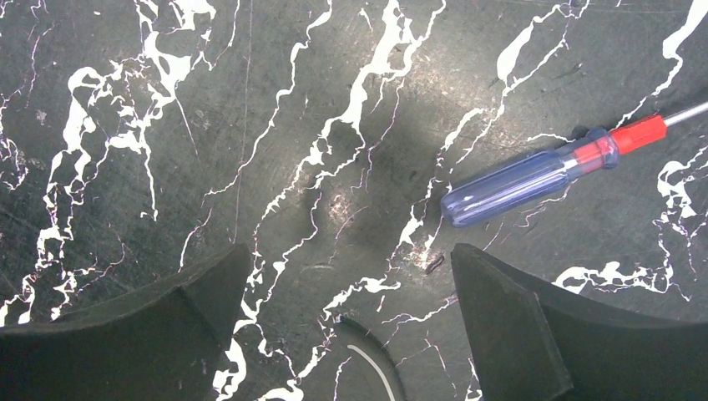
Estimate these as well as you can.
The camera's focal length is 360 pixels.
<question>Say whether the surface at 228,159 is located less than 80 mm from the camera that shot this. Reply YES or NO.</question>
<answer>NO</answer>
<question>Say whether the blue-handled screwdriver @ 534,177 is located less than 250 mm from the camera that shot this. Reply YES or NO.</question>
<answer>YES</answer>
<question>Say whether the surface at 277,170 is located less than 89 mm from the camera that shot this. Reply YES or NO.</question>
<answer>NO</answer>
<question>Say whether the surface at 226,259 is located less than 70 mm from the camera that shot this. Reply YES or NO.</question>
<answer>NO</answer>
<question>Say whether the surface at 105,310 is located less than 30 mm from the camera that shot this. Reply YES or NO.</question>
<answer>NO</answer>
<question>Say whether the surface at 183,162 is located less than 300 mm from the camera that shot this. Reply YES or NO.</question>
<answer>YES</answer>
